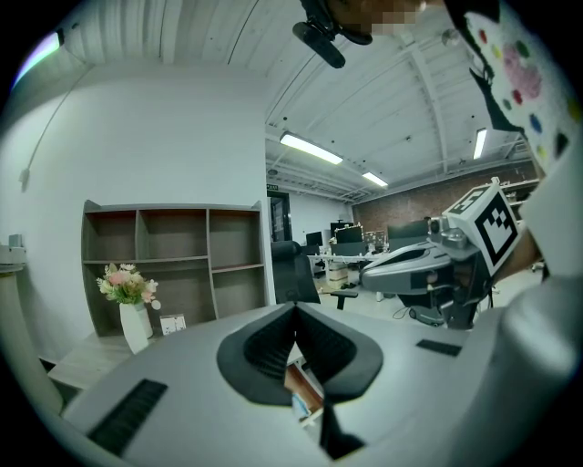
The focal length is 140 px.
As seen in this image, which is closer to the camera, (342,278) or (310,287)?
(310,287)

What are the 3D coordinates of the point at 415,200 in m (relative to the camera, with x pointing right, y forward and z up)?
(3.889, 3.381, 1.089)

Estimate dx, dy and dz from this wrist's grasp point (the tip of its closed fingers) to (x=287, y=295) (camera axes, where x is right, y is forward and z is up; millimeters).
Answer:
(-48, 985, -453)

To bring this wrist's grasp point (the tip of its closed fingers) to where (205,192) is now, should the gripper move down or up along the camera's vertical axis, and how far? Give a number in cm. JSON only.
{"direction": "up", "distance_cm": 27.6}

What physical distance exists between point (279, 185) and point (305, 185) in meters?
0.870

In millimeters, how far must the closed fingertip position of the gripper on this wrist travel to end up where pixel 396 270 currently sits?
103

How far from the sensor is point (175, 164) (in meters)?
0.556

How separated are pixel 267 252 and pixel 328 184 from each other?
366.6 centimetres

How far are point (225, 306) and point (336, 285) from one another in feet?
8.502

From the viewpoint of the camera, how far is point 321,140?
7.011 ft

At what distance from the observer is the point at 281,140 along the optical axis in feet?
5.174

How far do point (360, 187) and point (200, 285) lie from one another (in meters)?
4.672

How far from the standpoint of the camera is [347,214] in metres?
4.911

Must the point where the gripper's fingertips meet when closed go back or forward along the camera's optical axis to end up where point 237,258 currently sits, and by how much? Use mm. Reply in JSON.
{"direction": "forward", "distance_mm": 589}

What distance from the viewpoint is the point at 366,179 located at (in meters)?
3.591

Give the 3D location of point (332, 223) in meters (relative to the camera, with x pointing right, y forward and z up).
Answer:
(1.267, 4.243, 0.374)

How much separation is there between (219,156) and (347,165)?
2.857m

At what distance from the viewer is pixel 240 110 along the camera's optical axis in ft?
2.564

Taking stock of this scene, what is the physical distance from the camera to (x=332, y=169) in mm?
3090

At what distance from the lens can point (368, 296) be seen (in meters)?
2.139

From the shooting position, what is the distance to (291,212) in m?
3.799

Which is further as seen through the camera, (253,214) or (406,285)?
(253,214)

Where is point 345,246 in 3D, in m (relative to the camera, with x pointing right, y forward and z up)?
(1.020, 2.504, -0.228)

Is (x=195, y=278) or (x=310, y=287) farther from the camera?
(x=310, y=287)

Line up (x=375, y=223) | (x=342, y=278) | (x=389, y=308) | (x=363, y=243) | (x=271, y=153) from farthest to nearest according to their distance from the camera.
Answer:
(x=375, y=223), (x=342, y=278), (x=271, y=153), (x=363, y=243), (x=389, y=308)

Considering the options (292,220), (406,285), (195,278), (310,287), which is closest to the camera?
(406,285)

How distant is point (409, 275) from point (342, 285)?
3075mm
